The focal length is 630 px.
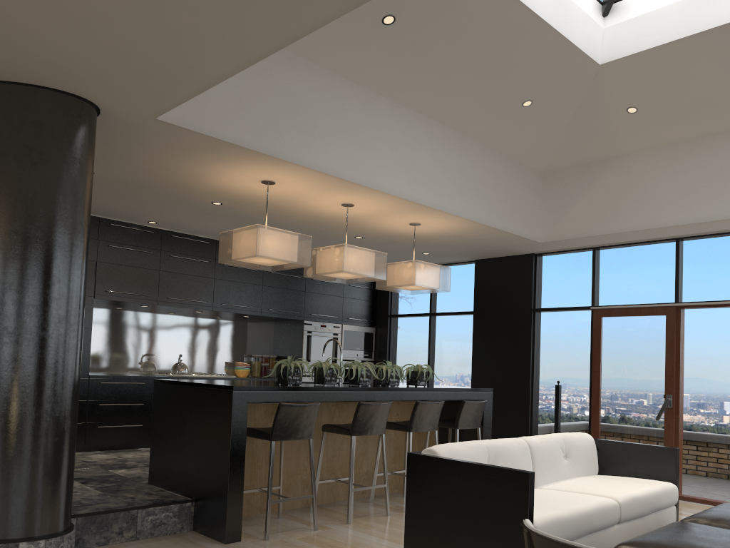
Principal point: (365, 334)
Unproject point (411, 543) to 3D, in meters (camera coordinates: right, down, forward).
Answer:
(0.27, 1.20, 3.61)

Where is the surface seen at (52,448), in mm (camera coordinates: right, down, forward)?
(-1760, 642, 3543)

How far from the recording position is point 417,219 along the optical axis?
20.7ft

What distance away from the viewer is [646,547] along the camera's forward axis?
292 cm

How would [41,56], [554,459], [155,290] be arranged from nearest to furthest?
[41,56] < [554,459] < [155,290]

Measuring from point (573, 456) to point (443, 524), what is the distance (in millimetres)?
1605

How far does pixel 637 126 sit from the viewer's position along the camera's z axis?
240 inches

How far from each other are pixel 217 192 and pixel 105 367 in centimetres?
306

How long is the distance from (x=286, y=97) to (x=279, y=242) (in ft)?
3.55

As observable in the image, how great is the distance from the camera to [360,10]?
4404 mm

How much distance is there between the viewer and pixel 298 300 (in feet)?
28.4

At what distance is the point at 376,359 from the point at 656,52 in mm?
5703

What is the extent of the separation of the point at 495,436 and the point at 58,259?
232 inches

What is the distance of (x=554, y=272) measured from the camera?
7.73 m

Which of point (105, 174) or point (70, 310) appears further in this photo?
point (105, 174)

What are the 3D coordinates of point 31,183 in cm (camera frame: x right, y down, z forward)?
(-186, -84, 351)

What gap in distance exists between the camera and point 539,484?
425 cm

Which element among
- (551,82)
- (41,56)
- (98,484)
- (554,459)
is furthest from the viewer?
(551,82)

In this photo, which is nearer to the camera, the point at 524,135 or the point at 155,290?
the point at 524,135

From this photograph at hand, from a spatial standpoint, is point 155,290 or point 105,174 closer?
point 105,174

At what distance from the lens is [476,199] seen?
20.8 ft

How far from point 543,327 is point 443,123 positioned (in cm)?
303

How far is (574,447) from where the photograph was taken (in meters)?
4.65
